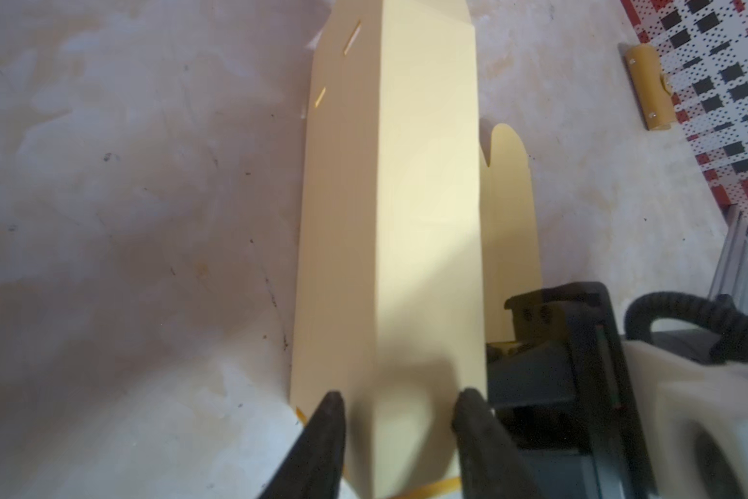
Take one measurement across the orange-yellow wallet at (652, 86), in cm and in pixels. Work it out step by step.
Physical size ~ 11.1 cm
Edge pixels: (639, 45), (666, 129)
Size in the image = sqrt((666 - 639)**2 + (129 - 45)**2) = 88 px
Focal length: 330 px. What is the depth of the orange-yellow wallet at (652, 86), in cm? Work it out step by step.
Depth = focal length * physical size / size in the image = 330 * 11.1 / 88 = 41.6 cm
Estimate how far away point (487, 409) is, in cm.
8.5
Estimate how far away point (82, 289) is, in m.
0.137
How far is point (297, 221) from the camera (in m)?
0.186
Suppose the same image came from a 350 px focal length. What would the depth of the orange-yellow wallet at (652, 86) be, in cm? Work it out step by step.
Depth = focal length * physical size / size in the image = 350 * 11.1 / 88 = 44.1 cm
